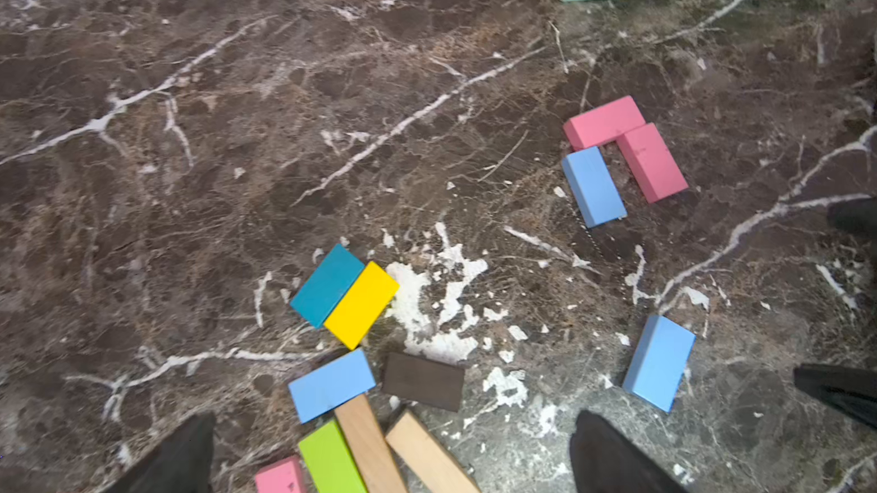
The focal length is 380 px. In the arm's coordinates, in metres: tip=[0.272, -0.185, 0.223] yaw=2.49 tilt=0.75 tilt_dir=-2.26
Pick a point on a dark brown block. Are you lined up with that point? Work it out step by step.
Dark brown block: at (424, 381)
Going straight down, the gripper lands at: (384, 368)
Offset right in the picture ≈ 0.030 m
Offset up in the picture ≈ -0.008 m
Picture right, in the arm's axes = (cos(yaw), sin(yaw)) = (cos(2.49), sin(2.49)) = (-0.795, 0.606)
Picture up, in the arm's axes = (-sin(yaw), cos(yaw)) = (-0.606, -0.795)
Move = offset right * picture right + offset up * picture up = 0.030 * (-0.795, 0.606) + (-0.008) * (-0.606, -0.795) = (-0.019, 0.025) m
Target = tip + move = (0.272, -0.185) + (-0.019, 0.025) = (0.253, -0.160) m
Length of the move = sqrt((-0.019)^2 + 0.025^2) = 0.031 m
Lined up (within 0.02 m)? 0.031 >= 0.02, so no
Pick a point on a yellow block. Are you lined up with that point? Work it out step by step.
Yellow block: at (362, 305)
Going straight down, the gripper lands at: (384, 368)
Offset right in the picture ≈ -0.018 m
Offset up in the picture ≈ 0.045 m
Picture right, in the arm's axes = (cos(yaw), sin(yaw)) = (cos(2.49), sin(2.49)) = (-0.795, 0.606)
Picture up, in the arm's axes = (-sin(yaw), cos(yaw)) = (-0.606, -0.795)
Move = offset right * picture right + offset up * picture up = -0.018 * (-0.795, 0.606) + 0.045 * (-0.606, -0.795) = (-0.013, -0.047) m
Target = tip + move = (0.272, -0.185) + (-0.013, -0.047) = (0.259, -0.232) m
Length of the move = sqrt((-0.013)^2 + (-0.047)^2) = 0.049 m
Lined up (within 0.02 m)? 0.049 >= 0.02, so no
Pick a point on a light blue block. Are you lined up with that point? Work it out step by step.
Light blue block: at (330, 385)
Going straight down, the gripper lands at: (384, 368)
Offset right in the picture ≈ -0.041 m
Offset up in the picture ≈ -0.011 m
Picture right, in the arm's axes = (cos(yaw), sin(yaw)) = (cos(2.49), sin(2.49)) = (-0.795, 0.606)
Picture up, in the arm's axes = (-sin(yaw), cos(yaw)) = (-0.606, -0.795)
Move = offset right * picture right + offset up * picture up = -0.041 * (-0.795, 0.606) + (-0.011) * (-0.606, -0.795) = (0.039, -0.016) m
Target = tip + move = (0.272, -0.185) + (0.039, -0.016) = (0.311, -0.201) m
Length of the move = sqrt(0.039^2 + (-0.016)^2) = 0.042 m
Lined up (within 0.02 m)? 0.042 >= 0.02, so no
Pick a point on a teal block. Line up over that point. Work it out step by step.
Teal block: at (327, 285)
Going straight down, the gripper lands at: (384, 368)
Offset right in the picture ≈ -0.046 m
Offset up in the picture ≈ 0.059 m
Picture right, in the arm's axes = (cos(yaw), sin(yaw)) = (cos(2.49), sin(2.49)) = (-0.795, 0.606)
Picture up, in the arm's axes = (-sin(yaw), cos(yaw)) = (-0.606, -0.795)
Move = offset right * picture right + offset up * picture up = -0.046 * (-0.795, 0.606) + 0.059 * (-0.606, -0.795) = (0.001, -0.075) m
Target = tip + move = (0.272, -0.185) + (0.001, -0.075) = (0.273, -0.260) m
Length of the move = sqrt(0.001^2 + (-0.075)^2) = 0.075 m
Lined up before moving (within 0.02 m)? 0.075 >= 0.02, so no
